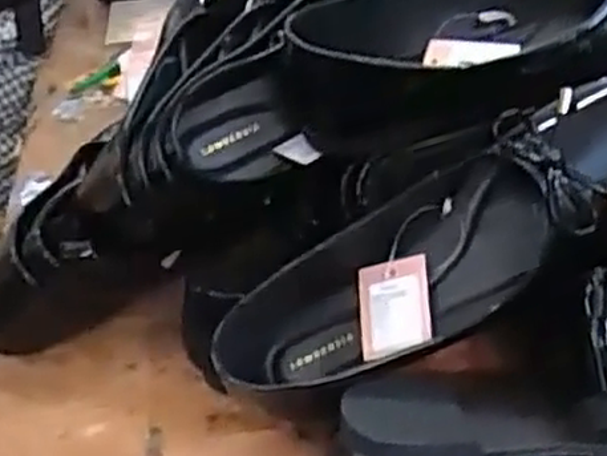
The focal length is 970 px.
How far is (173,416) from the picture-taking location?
556 millimetres

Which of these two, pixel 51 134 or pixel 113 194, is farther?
pixel 51 134

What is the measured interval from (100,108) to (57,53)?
0.199m

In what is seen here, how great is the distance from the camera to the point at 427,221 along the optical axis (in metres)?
0.517

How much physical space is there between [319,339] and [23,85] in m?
0.668

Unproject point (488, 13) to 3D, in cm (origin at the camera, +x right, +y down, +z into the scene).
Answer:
(10.6, -12.3, 56.0)

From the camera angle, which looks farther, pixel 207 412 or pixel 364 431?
pixel 207 412

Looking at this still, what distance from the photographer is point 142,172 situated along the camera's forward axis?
0.564 metres

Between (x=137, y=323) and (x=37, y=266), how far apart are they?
0.089m

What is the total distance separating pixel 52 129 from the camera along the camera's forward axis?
885 millimetres

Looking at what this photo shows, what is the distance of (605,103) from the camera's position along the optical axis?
1.594 ft

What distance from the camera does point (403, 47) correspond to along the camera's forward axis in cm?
54.4

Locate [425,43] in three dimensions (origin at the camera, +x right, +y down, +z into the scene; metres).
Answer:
(0.069, -0.105, 0.552)

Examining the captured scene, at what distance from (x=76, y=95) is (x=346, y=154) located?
432 millimetres

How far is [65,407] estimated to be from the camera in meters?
0.570

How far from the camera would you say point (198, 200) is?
55.1 cm

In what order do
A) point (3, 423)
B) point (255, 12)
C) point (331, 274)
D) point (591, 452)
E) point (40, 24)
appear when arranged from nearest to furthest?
point (591, 452) < point (331, 274) < point (3, 423) < point (255, 12) < point (40, 24)

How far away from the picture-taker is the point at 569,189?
0.466m

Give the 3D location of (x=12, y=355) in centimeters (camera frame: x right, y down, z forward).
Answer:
(-18.5, 8.1, 61.0)

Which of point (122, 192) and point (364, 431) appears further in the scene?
point (122, 192)

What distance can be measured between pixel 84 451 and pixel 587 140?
0.315 meters

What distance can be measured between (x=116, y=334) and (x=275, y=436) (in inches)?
5.66

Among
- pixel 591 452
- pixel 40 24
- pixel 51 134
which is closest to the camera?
pixel 591 452
